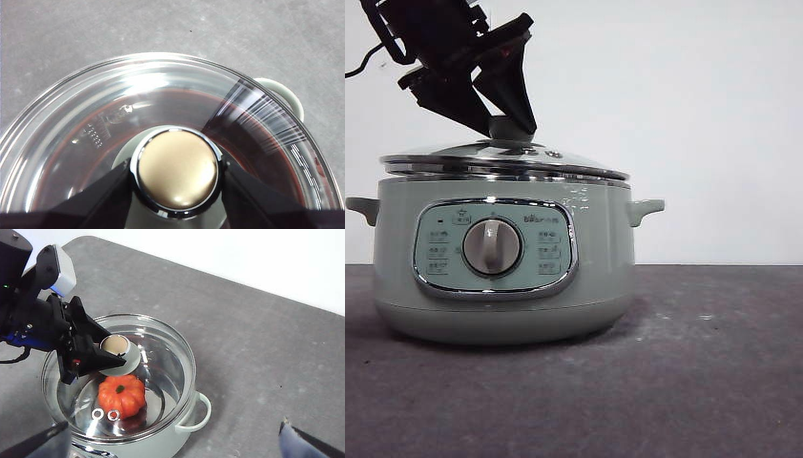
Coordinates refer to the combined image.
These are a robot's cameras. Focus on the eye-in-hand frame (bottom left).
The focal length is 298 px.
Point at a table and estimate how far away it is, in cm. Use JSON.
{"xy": [270, 380], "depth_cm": 63.3}
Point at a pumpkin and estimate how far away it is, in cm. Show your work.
Location: (121, 395)
Endpoints: (97, 400), (144, 395)
Span in the image = √((144 − 97)² + (400 − 395)²) = 47 px
Real span ≈ 7.9 cm
Depth = focal length × real span / span in the image = 298 × 7.9 / 47 = 50.1 cm
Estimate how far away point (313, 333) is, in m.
0.717
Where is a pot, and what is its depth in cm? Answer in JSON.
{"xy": [151, 445], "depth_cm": 42.8}
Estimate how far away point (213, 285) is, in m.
0.838
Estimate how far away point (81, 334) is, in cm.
40.0
